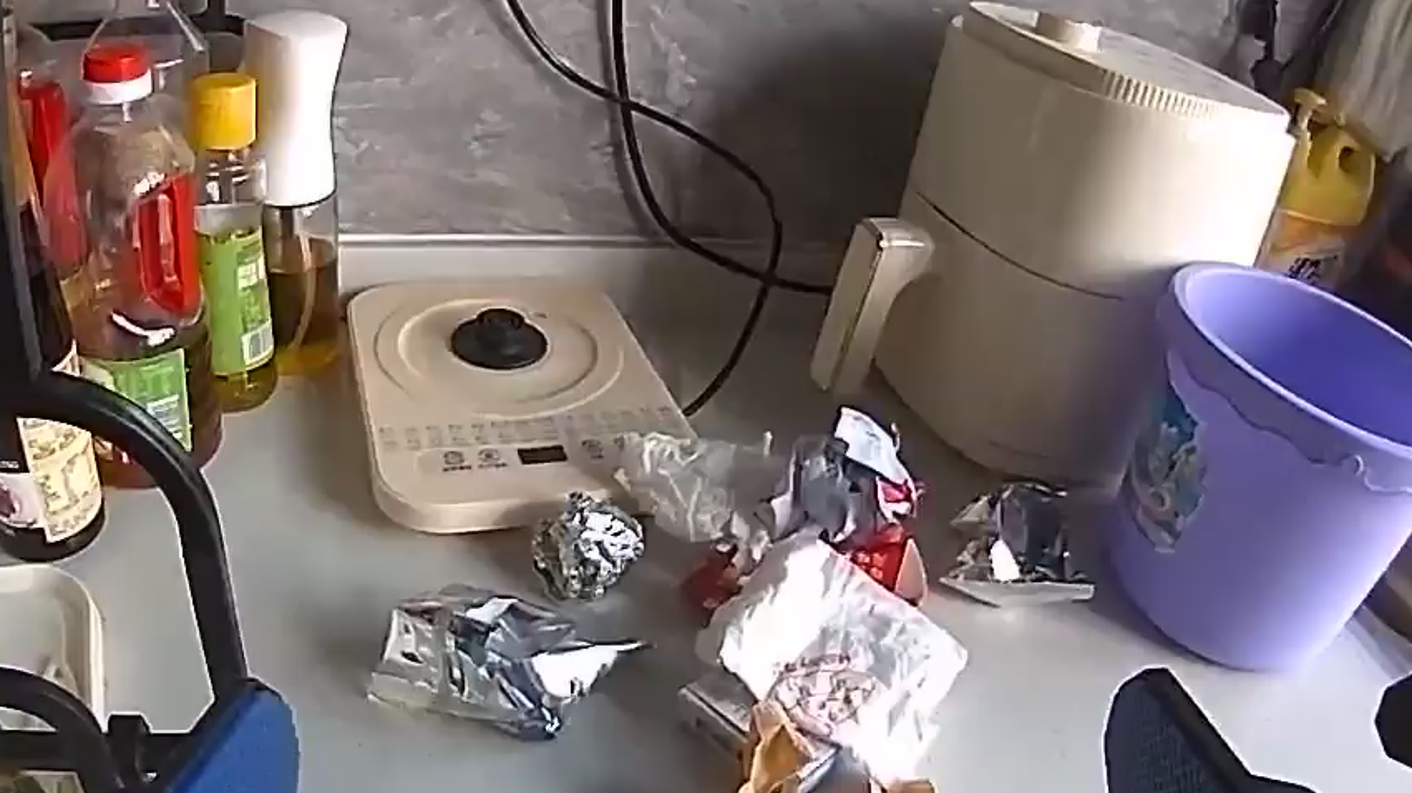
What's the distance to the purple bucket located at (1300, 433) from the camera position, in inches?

15.5 inches

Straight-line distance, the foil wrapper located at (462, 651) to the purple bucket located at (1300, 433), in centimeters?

36.3 centimeters

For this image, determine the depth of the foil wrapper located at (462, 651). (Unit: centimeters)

37.2 centimeters

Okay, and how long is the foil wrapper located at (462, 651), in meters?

0.089 meters

